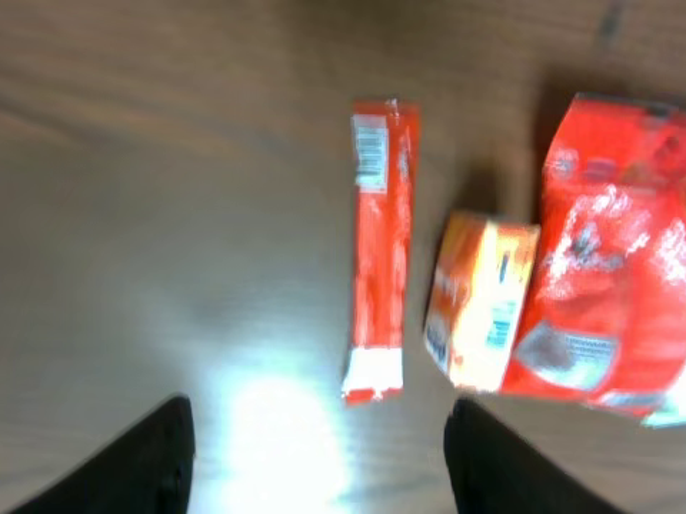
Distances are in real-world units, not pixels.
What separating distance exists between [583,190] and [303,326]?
148mm

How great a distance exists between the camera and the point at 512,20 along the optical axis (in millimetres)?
227

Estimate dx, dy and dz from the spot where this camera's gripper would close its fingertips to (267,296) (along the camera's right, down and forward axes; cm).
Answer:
(-3.3, -1.3, 14.5)

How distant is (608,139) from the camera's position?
208 millimetres

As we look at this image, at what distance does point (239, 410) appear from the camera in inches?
9.84

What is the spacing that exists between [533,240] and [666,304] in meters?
0.084

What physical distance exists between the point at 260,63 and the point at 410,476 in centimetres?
24.1

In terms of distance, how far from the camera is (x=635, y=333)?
226 millimetres

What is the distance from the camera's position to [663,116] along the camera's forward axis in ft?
0.702

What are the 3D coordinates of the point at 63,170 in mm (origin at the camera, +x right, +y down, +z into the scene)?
(-135, -42, 215)

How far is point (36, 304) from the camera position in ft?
0.742

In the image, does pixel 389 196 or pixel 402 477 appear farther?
pixel 402 477

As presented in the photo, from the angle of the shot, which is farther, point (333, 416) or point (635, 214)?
point (333, 416)

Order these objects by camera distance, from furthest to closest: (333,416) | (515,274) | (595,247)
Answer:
(333,416) → (595,247) → (515,274)

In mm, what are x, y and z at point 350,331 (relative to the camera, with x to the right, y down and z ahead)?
(4, 40, 249)

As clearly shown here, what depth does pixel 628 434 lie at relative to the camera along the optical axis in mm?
286

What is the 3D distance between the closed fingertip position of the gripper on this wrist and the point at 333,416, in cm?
17.3

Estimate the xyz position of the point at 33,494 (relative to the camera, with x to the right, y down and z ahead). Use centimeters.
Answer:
(-17.4, 13.4, 24.8)

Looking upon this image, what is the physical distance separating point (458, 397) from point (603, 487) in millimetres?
117

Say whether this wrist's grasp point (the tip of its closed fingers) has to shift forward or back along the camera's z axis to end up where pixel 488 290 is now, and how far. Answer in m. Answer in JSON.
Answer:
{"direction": "forward", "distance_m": 0.102}

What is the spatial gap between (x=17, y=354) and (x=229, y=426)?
0.382ft

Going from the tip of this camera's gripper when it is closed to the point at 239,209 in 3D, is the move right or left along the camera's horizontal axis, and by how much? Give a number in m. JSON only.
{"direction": "left", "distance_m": 0.045}

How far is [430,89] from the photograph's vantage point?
22.8 centimetres

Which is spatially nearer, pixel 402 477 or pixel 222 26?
pixel 222 26

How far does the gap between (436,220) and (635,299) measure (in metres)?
0.098

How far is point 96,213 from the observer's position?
0.221 meters

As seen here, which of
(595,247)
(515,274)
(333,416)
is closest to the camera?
(515,274)
